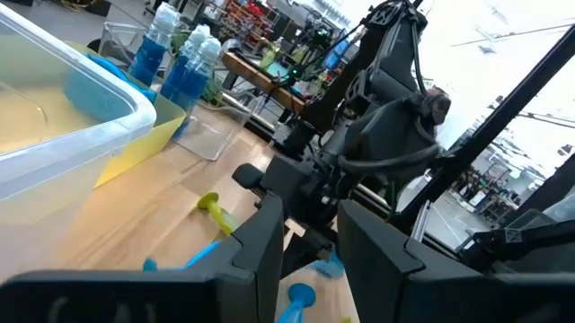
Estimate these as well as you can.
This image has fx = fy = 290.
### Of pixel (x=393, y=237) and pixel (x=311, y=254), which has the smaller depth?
Pixel (x=393, y=237).

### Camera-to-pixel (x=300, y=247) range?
About 298 millimetres.

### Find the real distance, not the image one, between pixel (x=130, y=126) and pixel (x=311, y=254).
About 212 millimetres.

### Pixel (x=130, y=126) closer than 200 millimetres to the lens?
Yep.

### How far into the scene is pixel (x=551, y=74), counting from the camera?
About 611 millimetres.

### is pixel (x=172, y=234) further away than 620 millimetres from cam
Nope.

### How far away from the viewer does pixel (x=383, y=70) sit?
About 320 millimetres.

